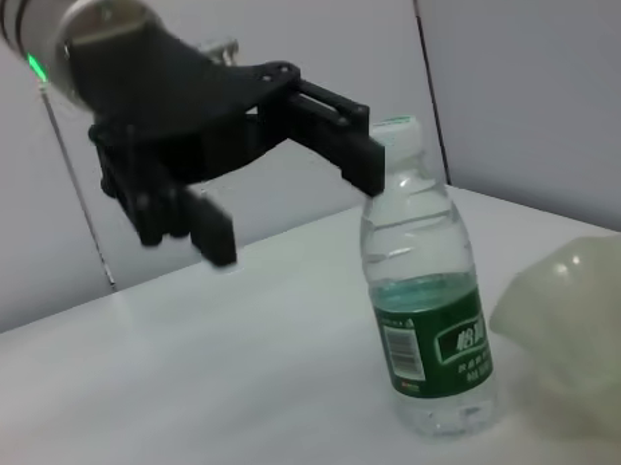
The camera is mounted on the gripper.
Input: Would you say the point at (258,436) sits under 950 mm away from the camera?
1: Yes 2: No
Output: 1
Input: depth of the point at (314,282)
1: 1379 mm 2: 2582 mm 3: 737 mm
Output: 3
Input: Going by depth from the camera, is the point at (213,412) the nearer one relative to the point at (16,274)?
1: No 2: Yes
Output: 2
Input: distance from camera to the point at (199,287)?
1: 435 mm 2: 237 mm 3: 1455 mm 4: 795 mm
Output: 4
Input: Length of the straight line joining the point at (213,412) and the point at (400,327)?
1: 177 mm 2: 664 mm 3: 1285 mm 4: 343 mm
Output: 1
